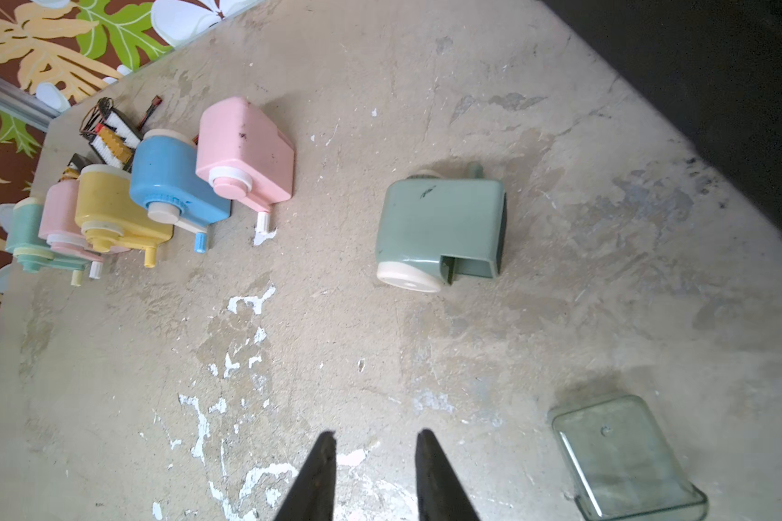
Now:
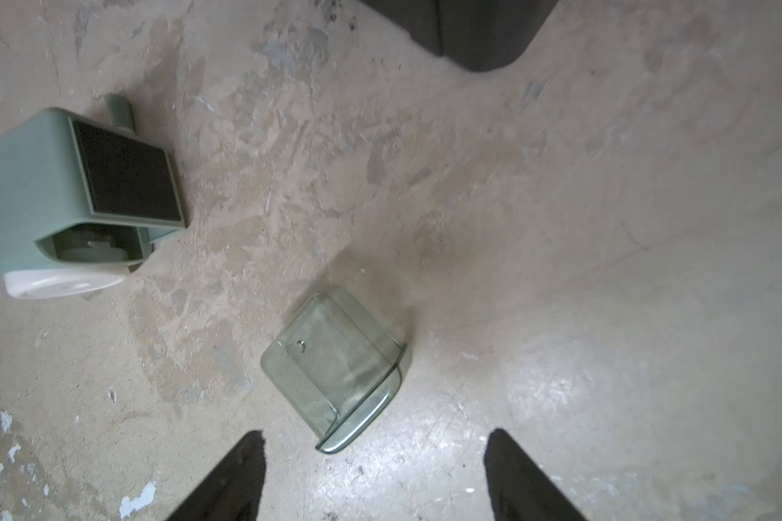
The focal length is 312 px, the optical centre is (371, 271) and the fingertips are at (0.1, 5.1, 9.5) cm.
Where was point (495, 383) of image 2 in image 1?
out of view
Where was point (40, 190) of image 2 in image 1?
[465, 227]
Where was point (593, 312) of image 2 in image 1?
out of view
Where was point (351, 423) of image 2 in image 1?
out of view
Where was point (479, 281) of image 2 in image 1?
out of view
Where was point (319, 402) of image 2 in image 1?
[606, 485]
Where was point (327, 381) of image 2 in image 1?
[619, 474]
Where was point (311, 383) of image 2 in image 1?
[600, 467]
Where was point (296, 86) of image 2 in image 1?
[646, 225]
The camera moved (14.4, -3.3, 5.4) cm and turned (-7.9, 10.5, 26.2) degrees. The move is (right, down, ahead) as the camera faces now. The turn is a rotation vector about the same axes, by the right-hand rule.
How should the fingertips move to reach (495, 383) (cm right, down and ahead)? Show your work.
Match in image 1: out of view, so can't triangulate
Estimated depth ≈ 14.7 cm
Right of the camera ≈ 5.8 cm
Down from the camera ≈ 5.0 cm
Offset = (right, down, depth) - fingertips = (5.8, 5.0, 14.7) - (0.1, 5.1, 9.5) = (5.7, -0.1, 5.2) cm
Would the fingertips close on that exact spot? no
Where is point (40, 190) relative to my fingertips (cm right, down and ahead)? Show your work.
Match in image 1: (465, 227)
Lens distortion: small
Without the rotation = (465, 227) rotated by (7.9, -10.5, -26.2) degrees = (371, 161)
Disparity in x = 371 - 40 = 331 px
Pixels from centre = 371 - 371 = 0 px
Depth = (focal length × move right - pixels from centre × move ahead) / disparity = (312 × 14.4 - 0 × 5.4) / 331 = (4492.8 - 0) / 331 = 4492.8 / 331 = 13.6 cm
Right of the camera ≈ -14.5 cm
Down from the camera ≈ -3.3 cm
Offset = (right, down, depth) - fingertips = (-14.5, -3.3, 13.6) - (0.1, 5.1, 9.5) = (-14.6, -8.4, 4.1) cm
Would the fingertips close on that exact spot? no
